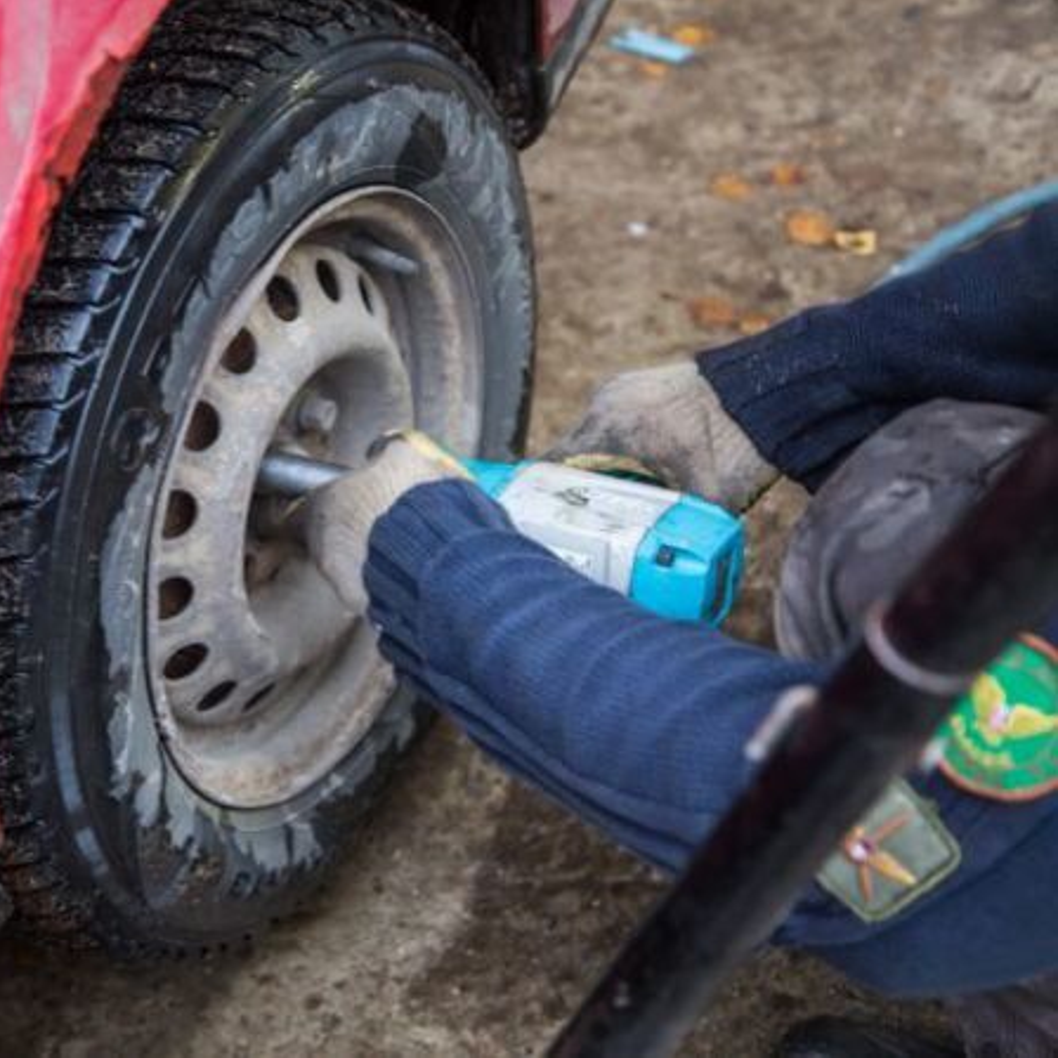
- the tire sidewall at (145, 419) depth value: 63.1 inches
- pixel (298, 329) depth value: 69.9 inches
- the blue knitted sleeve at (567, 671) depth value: 61.0 inches
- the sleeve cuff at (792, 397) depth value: 71.3 inches
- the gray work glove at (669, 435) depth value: 73.8 inches
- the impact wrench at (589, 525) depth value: 69.5 inches
